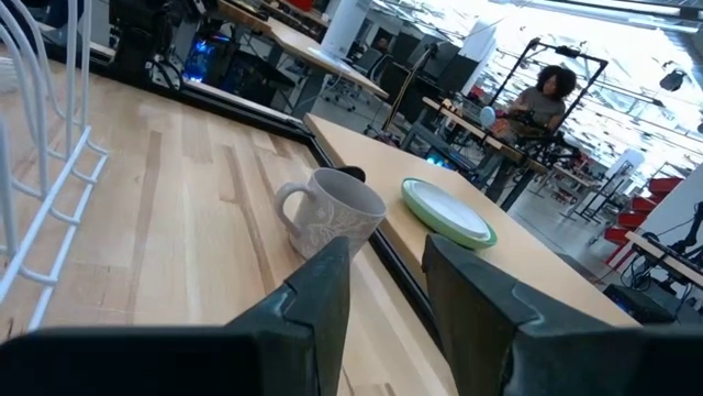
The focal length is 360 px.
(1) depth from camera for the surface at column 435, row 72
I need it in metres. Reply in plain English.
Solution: The camera sees the surface at column 435, row 72 at a depth of 3.938 m.
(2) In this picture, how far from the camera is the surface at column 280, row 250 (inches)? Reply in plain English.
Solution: The surface at column 280, row 250 is at a depth of 16.9 in.
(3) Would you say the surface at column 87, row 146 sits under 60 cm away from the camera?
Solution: yes
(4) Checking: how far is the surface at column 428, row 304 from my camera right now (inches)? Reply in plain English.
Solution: Along the camera's viewing axis, the surface at column 428, row 304 is 17.9 in out.
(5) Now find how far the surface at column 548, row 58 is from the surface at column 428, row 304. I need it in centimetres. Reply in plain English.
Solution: The surface at column 428, row 304 and the surface at column 548, row 58 sit about 407.7 cm from each other.
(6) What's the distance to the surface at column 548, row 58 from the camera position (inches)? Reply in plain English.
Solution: The distance from the camera to the surface at column 548, row 58 is 144.2 in.
